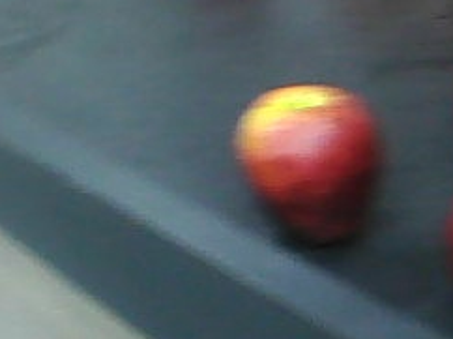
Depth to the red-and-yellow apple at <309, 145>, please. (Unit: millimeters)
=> The camera is 486 mm from the red-and-yellow apple at <309, 145>.
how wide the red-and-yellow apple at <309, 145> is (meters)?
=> Looks like 0.071 m.
